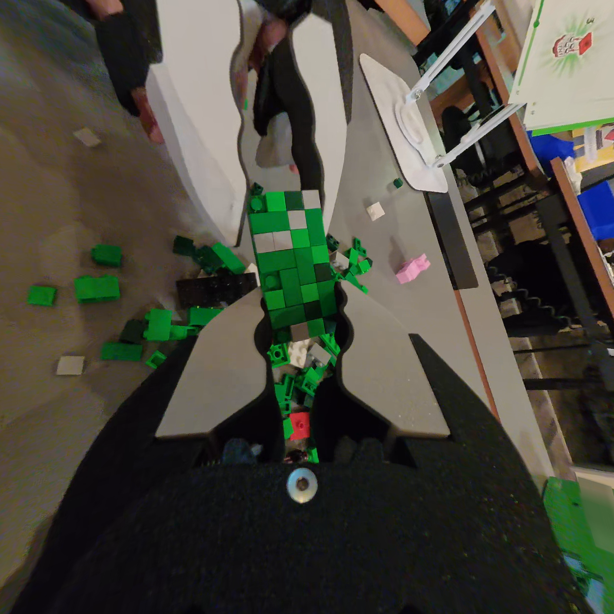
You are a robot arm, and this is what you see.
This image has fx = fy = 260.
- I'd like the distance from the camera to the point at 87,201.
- Somewhere near 13.4 centimetres.
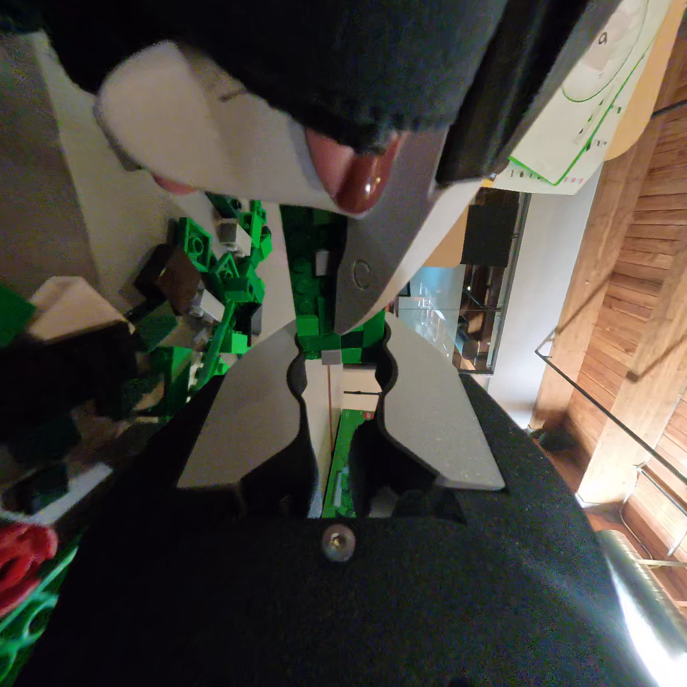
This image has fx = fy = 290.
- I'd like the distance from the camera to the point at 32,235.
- Somewhere near 6.4 centimetres.
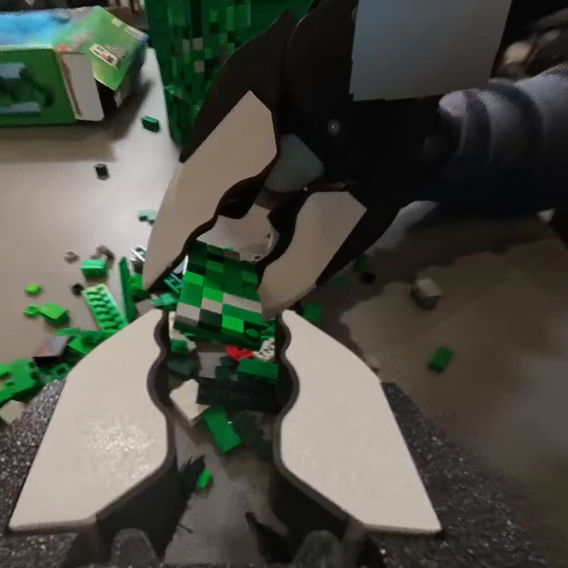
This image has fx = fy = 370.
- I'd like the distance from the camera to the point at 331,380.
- Somewhere near 9.4 centimetres.
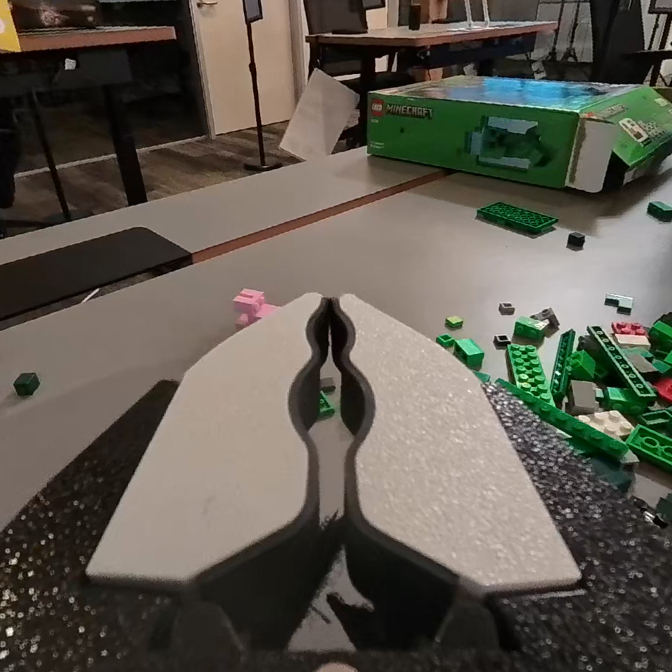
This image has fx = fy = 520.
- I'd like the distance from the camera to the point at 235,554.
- Somewhere near 6.6 centimetres.
